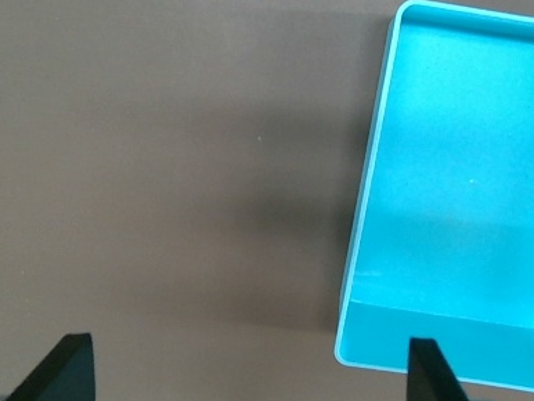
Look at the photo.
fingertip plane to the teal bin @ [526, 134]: 362 mm
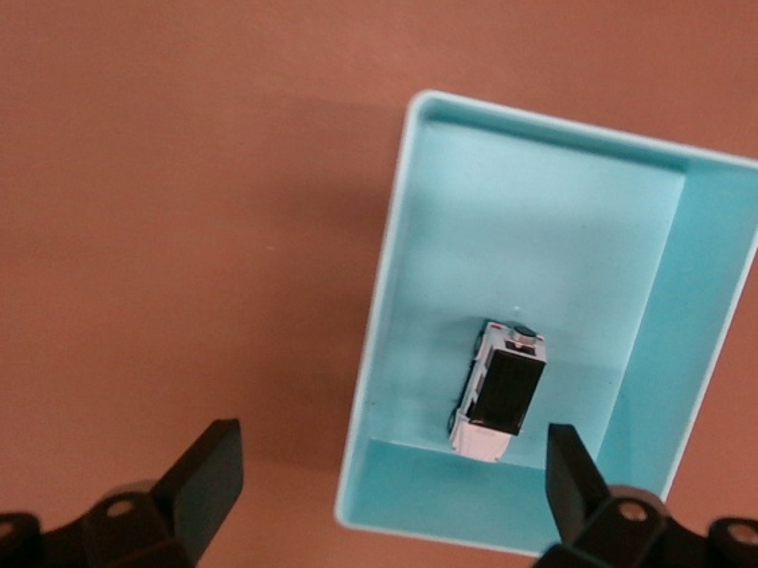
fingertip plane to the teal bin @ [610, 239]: 277 mm
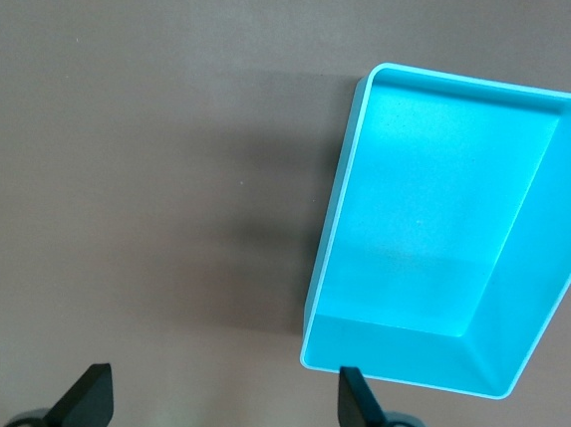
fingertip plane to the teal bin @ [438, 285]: 322 mm
